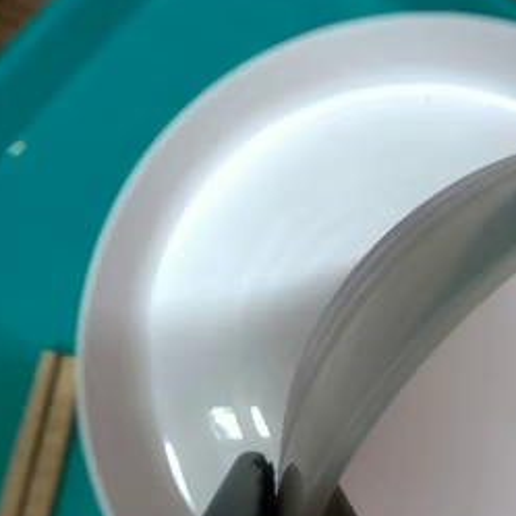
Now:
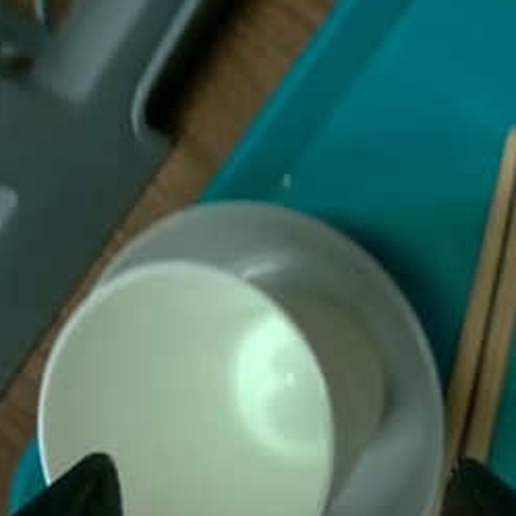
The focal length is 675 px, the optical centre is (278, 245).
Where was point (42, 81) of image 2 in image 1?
out of view
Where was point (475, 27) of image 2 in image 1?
[23, 236]
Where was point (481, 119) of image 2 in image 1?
[19, 336]
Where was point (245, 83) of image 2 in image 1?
out of view
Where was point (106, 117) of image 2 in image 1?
out of view
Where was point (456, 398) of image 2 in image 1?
out of view
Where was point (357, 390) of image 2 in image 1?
out of view
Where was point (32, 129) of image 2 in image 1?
out of view
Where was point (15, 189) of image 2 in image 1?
out of view
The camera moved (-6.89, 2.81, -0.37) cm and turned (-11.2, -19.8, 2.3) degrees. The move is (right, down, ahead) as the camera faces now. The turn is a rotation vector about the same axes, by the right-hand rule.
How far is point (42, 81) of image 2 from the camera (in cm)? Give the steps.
Match in image 1: out of view, so can't triangulate
Depth ≈ 20.1 cm
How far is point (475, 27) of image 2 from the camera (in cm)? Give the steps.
Match in image 1: (23, 236)
Lens distortion: small
Without the rotation = (23, 236) rotated by (11.2, 19.8, -2.3) degrees = (263, 111)
Disparity in x = 263 - 475 = -212 px
Pixels from centre = 263 - 278 = -15 px
Depth = (focal length * move right - pixels from centre * move ahead) / disparity = (675 * (-6.89) - (-15) * (-0.37)) / (-212) = (-4650.75 - 5.55) / (-212) = -4656.3 / (-212) = 22.0 cm
